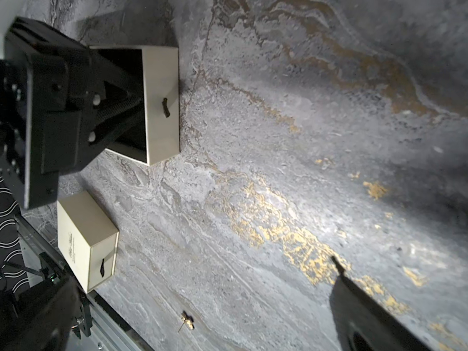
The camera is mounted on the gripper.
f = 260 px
Q1. How far ahead of the fingertips is the box at (88, 233), measured along the gripper's pointing direction? A rough figure will do. Tell me briefly.
A1. I'd say 0.15 m.

Q2. distance left right from fingers to the box at (88, 233)? A rough figure will do. Tell me briefly.
A2. Something like 0.13 m left.

